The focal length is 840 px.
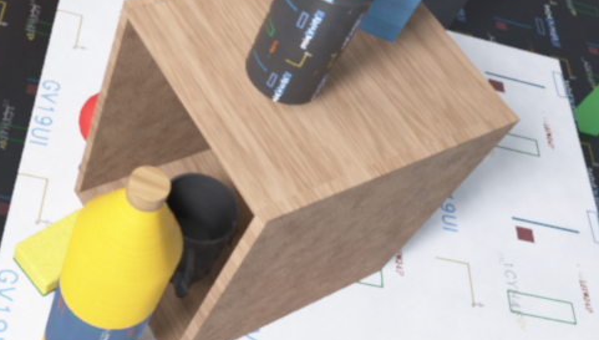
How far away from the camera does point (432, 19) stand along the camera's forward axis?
0.835 meters

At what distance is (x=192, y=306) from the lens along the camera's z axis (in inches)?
35.08

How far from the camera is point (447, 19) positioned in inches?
95.32

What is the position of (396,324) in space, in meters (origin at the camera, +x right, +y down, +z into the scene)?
(0.112, 0.179, 0.987)

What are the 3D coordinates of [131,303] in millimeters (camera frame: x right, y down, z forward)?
(-133, 105, 656)

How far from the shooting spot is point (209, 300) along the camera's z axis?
741mm

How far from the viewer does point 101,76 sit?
3.405 feet

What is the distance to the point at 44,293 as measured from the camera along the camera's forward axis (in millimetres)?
840

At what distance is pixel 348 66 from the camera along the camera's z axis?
29.68 inches

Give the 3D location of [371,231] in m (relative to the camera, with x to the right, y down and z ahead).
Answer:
(0.070, 0.060, 0.832)

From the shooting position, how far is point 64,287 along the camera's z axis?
2.239 feet

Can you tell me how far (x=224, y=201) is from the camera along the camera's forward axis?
89.2cm
